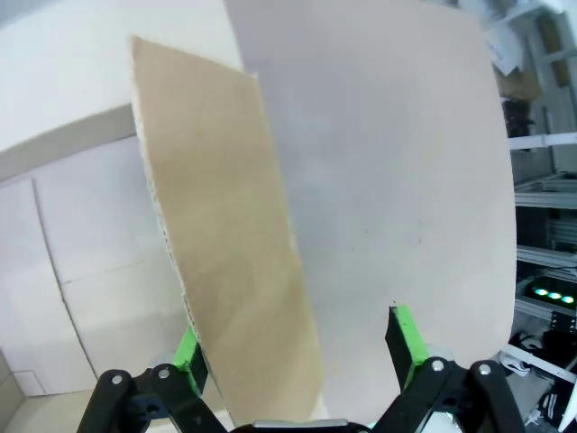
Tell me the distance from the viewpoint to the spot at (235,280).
Around 148 mm
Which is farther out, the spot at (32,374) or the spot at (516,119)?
The spot at (516,119)
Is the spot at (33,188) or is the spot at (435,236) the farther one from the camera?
The spot at (435,236)
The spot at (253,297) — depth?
Around 162 mm
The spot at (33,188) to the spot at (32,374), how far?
Around 216 mm
